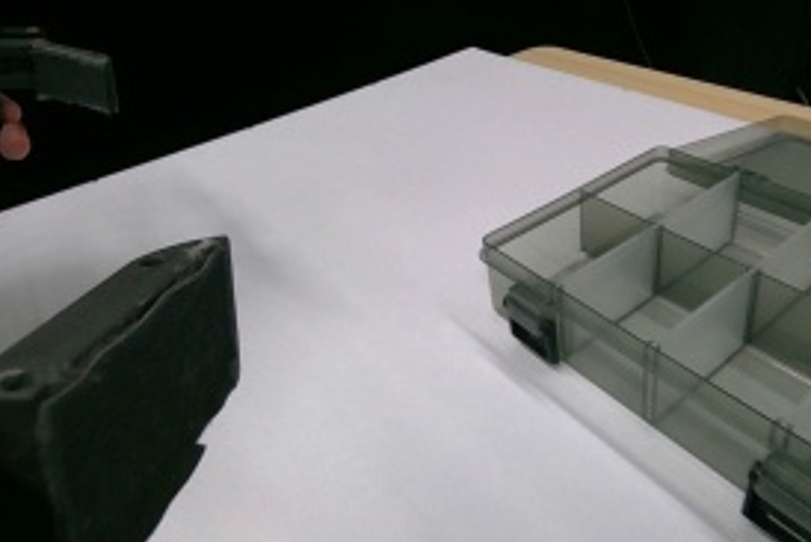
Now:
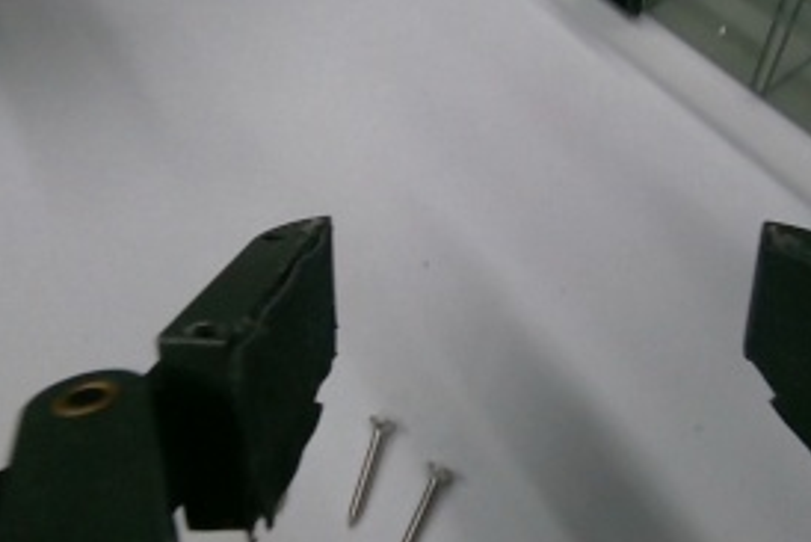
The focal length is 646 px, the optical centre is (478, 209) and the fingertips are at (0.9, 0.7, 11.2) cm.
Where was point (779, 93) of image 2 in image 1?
[667, 421]
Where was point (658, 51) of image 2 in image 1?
[574, 391]
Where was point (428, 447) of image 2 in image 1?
out of view
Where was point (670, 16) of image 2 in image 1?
[580, 364]
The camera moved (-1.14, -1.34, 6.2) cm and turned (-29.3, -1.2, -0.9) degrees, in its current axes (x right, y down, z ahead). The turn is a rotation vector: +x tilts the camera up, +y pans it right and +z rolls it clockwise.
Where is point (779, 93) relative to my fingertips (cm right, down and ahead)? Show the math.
Same point in image 1: (667, 421)
Lens distortion: small
Without the rotation = (667, 421) rotated by (29.3, 1.2, 0.9) degrees = (675, 85)
Shift in x = 675 - 779 = -104 px
Pixels from centre = 675 - 478 = 197 px
Depth = (focal length * move right - pixels from centre * move ahead) / shift = (646 * (-1.14) - 197 * 6.2) / (-104) = (-736.44 - 1221.4) / (-104) = -1957.84 / (-104) = 18.8 cm
Right of the camera = (x - centre x) * depth / focal length = (779 - 478) * 18.8 / 646 = 8.8 cm
Down from the camera = (y - centre y) * depth / focal length = (93 - 209) * 18.8 / 646 = -3.4 cm
Offset = (right, down, depth) - fingertips = (8.8, -3.4, 18.8) - (0.9, 0.7, 11.2) = (7.9, -4.1, 7.6) cm
Is that point where the fingertips would close? no
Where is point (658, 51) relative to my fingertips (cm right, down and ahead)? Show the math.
Same point in image 1: (574, 391)
Lens distortion: small
Without the rotation = (574, 391) rotated by (29.3, 1.2, 0.9) degrees = (587, 55)
Shift in x = 587 - 658 = -71 px
Pixels from centre = 587 - 478 = 109 px
Depth = (focal length * move right - pixels from centre * move ahead) / shift = (646 * (-1.14) - 109 * 6.2) / (-71) = (-736.44 - 675.8) / (-71) = -1412.24 / (-71) = 19.9 cm
Right of the camera = (x - centre x) * depth / focal length = (658 - 478) * 19.9 / 646 = 5.5 cm
Down from the camera = (y - centre y) * depth / focal length = (51 - 209) * 19.9 / 646 = -4.9 cm
Offset = (right, down, depth) - fingertips = (5.5, -4.9, 19.9) - (0.9, 0.7, 11.2) = (4.6, -5.6, 8.7) cm
Is that point where the fingertips would close? no
